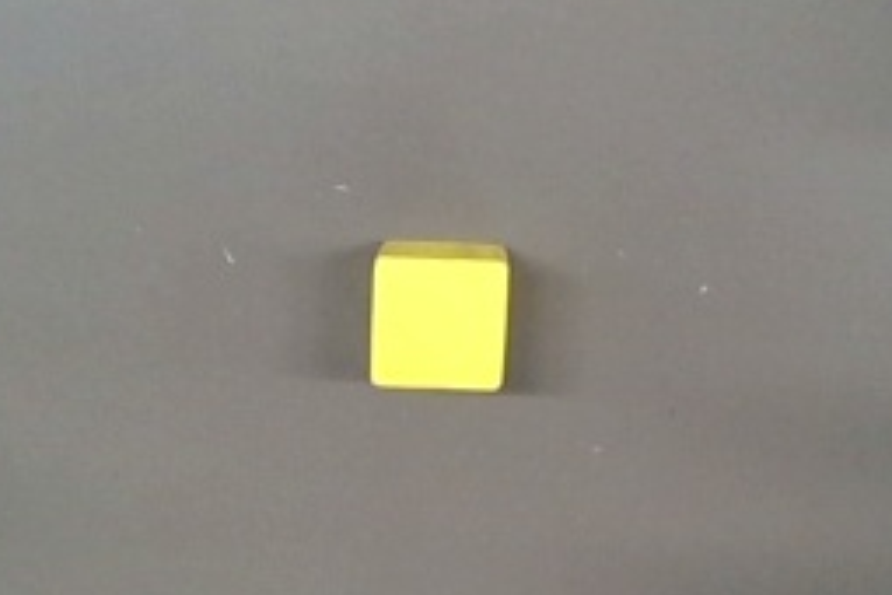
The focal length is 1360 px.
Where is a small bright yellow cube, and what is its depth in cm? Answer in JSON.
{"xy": [442, 288], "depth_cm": 49.6}
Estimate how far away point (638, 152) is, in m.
0.539
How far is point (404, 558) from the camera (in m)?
0.572
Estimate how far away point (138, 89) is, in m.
0.539
